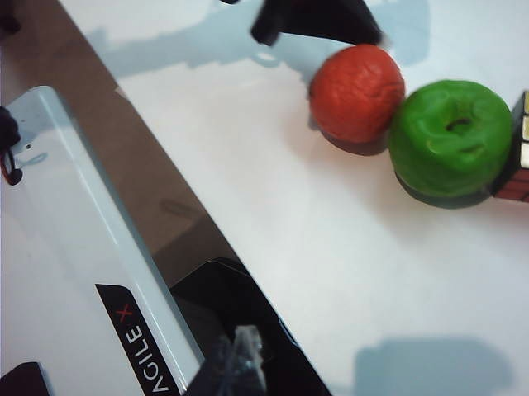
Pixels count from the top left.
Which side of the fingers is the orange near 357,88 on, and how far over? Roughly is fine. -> 0.07m to the right.
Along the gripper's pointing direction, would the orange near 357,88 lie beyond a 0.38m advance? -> Nope.
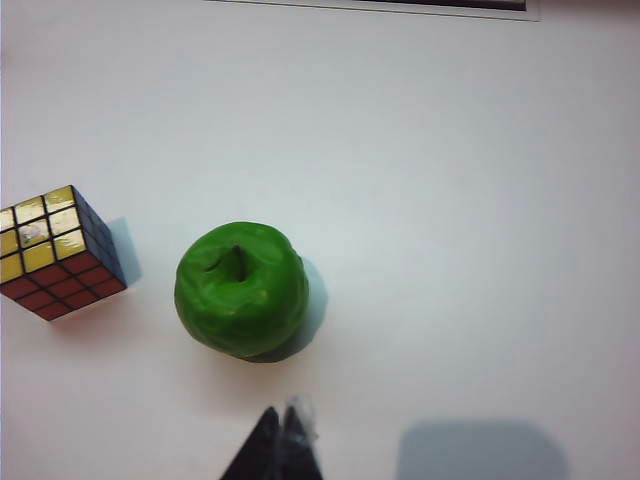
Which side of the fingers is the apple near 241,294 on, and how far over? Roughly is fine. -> 0.04m to the left.
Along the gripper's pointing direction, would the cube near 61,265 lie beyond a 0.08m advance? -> Yep.
